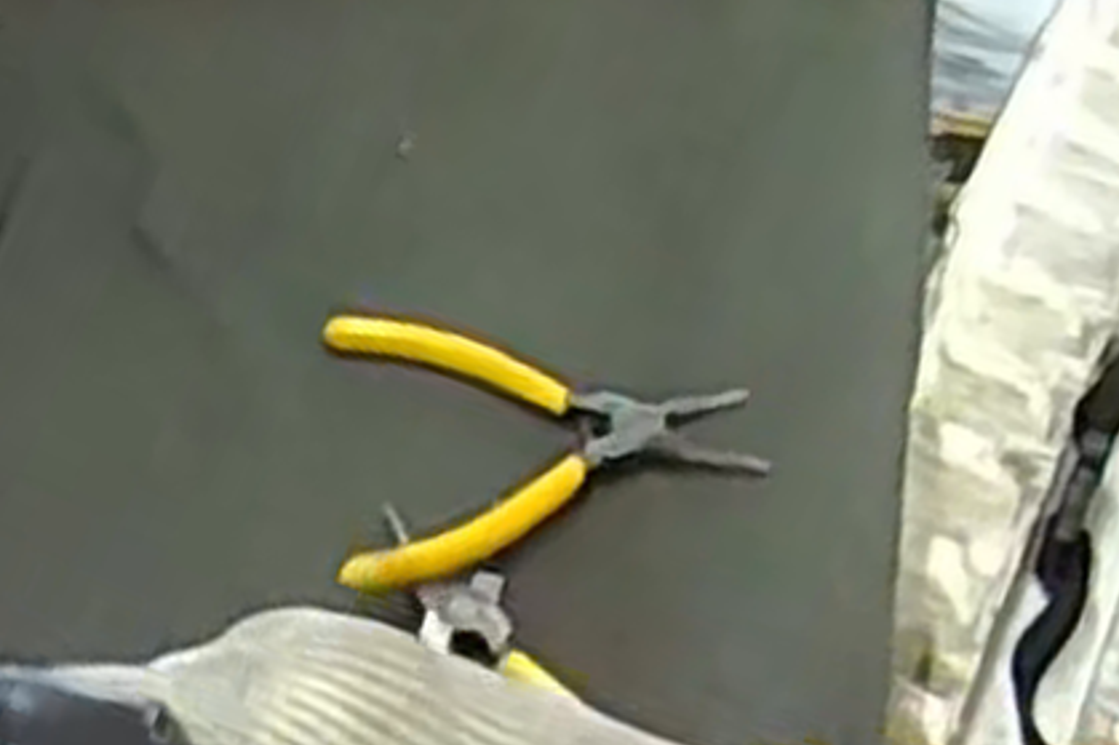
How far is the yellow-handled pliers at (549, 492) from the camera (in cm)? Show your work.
Edge pixels: (322, 334), (766, 473)
Real span across the view ≈ 14.3 cm
Apparent span = √((766 - 322)² + (473 - 334)²) = 465 px
Focal length ≈ 2140 px
Distance = focal length · real span / apparent span = 2140 · 14.3 / 465 = 65.8 cm
